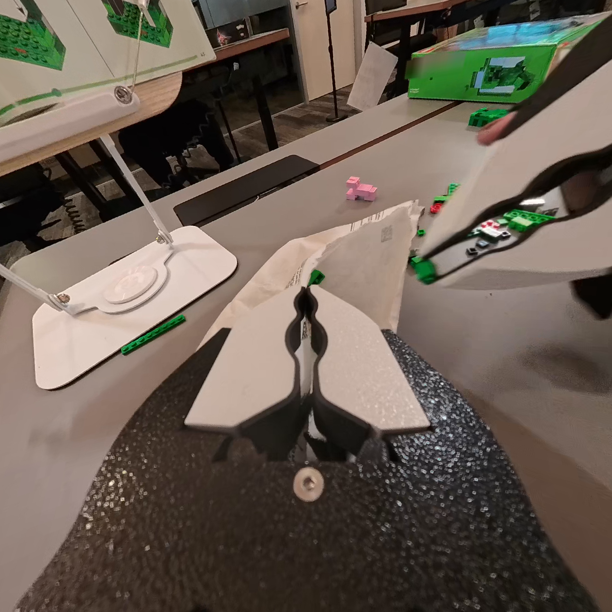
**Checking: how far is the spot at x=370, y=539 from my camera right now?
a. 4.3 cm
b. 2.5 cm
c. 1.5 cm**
a

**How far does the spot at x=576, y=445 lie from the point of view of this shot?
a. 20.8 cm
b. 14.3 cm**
b

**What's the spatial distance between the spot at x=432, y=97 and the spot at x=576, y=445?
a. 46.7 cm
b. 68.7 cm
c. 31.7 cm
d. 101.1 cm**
b

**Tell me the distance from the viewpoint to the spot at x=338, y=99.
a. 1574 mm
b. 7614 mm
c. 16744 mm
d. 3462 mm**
d

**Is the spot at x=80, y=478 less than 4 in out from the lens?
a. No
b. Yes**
a

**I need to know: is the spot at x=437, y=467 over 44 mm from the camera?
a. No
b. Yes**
b

